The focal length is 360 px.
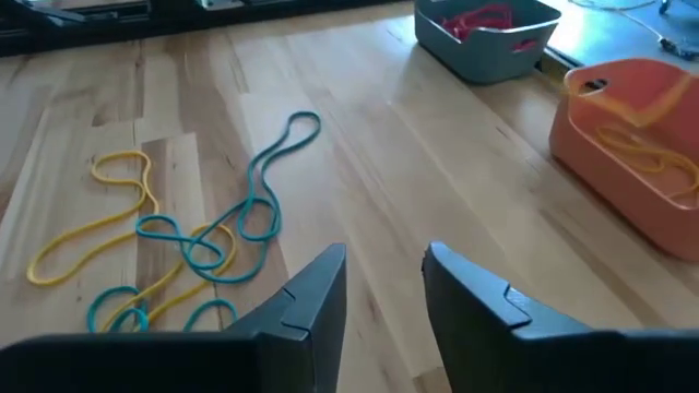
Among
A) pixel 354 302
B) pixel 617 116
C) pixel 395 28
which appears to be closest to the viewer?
pixel 354 302

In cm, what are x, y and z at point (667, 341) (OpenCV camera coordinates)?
(3.1, 1.4, 3.5)

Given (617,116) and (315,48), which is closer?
(617,116)

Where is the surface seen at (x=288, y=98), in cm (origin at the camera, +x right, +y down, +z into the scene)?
(-6.6, -9.6, 34.7)

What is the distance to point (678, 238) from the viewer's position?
0.694 feet

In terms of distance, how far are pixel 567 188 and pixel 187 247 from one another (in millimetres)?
274

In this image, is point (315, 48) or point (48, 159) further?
point (315, 48)

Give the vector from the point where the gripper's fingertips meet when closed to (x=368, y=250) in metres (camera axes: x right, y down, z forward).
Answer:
(-0.003, 0.016, 0.119)

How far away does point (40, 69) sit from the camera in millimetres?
383

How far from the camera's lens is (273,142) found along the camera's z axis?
301mm

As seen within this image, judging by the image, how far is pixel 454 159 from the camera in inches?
11.35

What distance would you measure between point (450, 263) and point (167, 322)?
17.5cm

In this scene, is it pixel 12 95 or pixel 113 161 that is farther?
pixel 12 95

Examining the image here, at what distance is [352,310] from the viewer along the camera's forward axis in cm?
20.1

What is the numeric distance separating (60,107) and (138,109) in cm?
7.6

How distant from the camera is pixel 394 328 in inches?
7.63

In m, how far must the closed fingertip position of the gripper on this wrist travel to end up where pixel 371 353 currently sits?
0.099

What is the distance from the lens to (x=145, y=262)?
220mm

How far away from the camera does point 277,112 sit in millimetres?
331

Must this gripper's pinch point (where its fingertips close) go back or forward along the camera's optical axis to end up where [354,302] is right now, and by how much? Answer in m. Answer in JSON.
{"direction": "forward", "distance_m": 0.094}

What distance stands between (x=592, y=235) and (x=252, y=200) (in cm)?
23.6

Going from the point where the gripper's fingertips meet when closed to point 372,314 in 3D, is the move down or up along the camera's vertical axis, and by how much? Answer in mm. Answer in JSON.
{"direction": "down", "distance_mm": 48}

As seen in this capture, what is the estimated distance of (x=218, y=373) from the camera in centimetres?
3.4

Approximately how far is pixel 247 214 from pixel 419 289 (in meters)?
0.127

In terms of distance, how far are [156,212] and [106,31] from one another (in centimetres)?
31.8

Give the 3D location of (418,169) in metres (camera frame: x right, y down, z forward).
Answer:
(0.049, -0.021, 0.280)

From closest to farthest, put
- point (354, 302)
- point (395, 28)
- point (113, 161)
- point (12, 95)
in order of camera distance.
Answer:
point (354, 302), point (113, 161), point (12, 95), point (395, 28)
